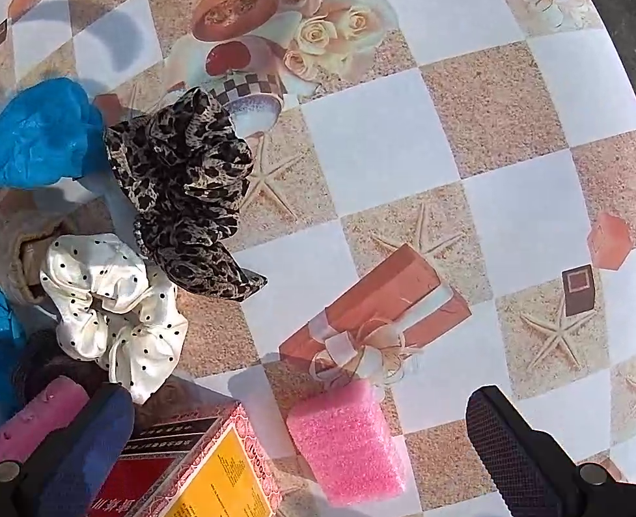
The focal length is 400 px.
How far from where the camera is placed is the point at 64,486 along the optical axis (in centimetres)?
6.3

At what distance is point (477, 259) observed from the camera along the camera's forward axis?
19.6cm

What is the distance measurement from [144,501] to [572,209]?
24.6 centimetres

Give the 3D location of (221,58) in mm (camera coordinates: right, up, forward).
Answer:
(-54, 114, 203)

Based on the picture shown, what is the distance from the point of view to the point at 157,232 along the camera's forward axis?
192 mm

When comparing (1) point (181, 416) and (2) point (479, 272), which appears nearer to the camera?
(2) point (479, 272)

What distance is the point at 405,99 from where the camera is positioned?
192mm

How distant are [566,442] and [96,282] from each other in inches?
11.33

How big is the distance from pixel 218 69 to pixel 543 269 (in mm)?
209

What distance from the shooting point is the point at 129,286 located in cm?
19.4

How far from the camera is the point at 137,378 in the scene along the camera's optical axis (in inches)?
7.43

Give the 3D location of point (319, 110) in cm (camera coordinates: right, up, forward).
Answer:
(0.2, 7.7, 20.0)

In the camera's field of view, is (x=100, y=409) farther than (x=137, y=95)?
No

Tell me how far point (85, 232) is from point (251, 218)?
0.117m

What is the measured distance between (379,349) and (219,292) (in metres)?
0.091

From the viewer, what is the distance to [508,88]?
182mm

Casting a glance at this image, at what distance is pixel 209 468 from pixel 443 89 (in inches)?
8.77

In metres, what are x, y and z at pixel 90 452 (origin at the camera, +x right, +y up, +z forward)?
(-0.055, -0.047, 0.077)

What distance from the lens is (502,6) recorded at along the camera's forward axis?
0.574ft

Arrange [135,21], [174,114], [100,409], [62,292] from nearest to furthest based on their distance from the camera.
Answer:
[100,409] → [174,114] → [62,292] → [135,21]

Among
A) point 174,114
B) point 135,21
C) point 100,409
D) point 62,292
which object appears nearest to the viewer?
point 100,409

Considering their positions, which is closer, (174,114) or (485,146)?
(174,114)

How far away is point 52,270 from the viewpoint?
17.9 centimetres
